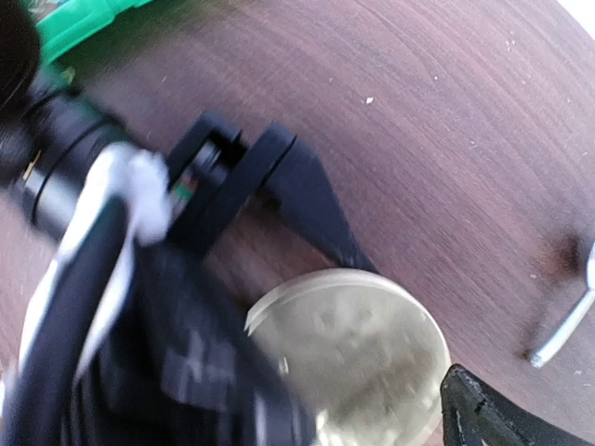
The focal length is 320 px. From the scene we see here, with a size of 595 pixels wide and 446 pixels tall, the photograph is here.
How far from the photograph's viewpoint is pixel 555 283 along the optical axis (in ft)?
0.564

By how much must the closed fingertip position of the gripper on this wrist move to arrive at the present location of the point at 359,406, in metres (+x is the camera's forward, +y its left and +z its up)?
(0.007, -0.019, -0.012)

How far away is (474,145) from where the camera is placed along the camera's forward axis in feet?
0.590

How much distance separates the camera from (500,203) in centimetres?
17.6

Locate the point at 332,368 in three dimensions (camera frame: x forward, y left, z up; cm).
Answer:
(10.1, -1.0, -5.1)

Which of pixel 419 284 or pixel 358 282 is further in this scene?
pixel 419 284

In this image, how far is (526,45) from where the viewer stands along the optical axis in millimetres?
194

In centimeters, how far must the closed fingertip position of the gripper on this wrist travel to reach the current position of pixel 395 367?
3.2

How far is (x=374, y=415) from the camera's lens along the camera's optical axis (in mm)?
98

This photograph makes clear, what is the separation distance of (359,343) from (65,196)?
4.34 inches

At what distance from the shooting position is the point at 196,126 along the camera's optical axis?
87mm

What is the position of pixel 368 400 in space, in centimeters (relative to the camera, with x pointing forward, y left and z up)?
(9.9, -2.4, -6.4)

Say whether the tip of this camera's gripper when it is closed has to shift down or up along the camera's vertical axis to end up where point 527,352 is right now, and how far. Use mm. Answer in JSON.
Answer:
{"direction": "down", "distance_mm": 36}

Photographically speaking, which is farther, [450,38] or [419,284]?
[450,38]

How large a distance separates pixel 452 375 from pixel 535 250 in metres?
0.145

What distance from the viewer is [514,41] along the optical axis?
19.3cm

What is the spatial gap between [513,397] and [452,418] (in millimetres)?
141

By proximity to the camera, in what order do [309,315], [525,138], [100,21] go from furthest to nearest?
[525,138], [100,21], [309,315]

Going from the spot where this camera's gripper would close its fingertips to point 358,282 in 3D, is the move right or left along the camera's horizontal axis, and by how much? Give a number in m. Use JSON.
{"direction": "right", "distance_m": 0.017}

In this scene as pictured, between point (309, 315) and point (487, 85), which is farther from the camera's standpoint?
point (487, 85)

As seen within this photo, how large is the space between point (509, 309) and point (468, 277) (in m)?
0.042

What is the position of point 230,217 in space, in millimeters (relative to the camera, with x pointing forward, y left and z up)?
(89, 21, 1)

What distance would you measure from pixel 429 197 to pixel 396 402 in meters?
0.118

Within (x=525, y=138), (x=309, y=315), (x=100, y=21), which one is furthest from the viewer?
(x=525, y=138)

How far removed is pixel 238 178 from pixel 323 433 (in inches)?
3.73

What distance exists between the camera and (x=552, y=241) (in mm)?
175

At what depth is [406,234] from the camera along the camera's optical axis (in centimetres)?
17.2
